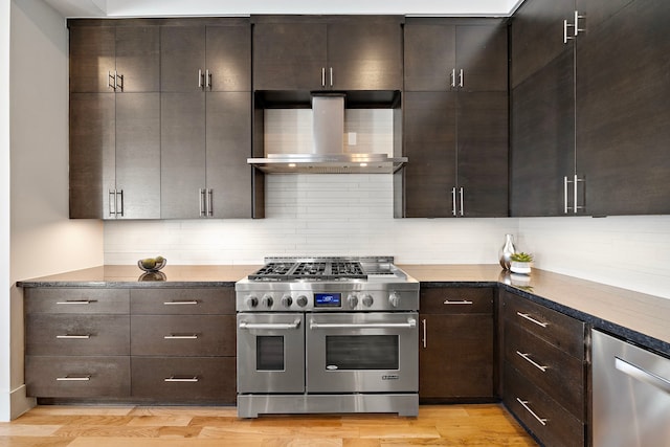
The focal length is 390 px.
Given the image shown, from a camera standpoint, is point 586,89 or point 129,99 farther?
point 129,99

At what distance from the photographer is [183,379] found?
259 cm

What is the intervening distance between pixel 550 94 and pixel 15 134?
3408mm

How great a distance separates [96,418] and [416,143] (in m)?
2.91

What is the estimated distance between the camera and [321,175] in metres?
3.36

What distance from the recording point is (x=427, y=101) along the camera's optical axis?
117 inches

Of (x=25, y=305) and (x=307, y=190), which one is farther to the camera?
(x=307, y=190)

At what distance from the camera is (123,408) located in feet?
8.75

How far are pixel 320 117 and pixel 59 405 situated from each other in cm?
275

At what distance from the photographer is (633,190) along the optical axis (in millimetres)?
1688

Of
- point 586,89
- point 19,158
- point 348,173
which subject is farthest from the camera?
point 348,173

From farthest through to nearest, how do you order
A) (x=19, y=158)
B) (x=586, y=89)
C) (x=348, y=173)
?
(x=348, y=173) > (x=19, y=158) > (x=586, y=89)

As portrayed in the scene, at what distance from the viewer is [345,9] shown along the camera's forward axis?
2.94 metres

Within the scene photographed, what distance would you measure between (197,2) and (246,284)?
2154mm

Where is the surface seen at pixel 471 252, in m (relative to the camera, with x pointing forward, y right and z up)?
(3.36, 1.18, -0.25)

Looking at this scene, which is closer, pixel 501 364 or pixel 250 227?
pixel 501 364

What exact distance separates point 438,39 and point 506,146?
0.96 metres

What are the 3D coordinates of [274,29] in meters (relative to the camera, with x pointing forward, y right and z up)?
(2.93, -0.45, 1.46)

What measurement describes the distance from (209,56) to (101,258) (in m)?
1.93

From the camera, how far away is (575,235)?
8.86 ft

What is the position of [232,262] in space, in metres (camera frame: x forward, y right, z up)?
(3.35, -0.88, -0.33)

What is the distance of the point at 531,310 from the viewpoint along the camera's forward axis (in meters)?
2.16

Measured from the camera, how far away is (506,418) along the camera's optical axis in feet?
8.31
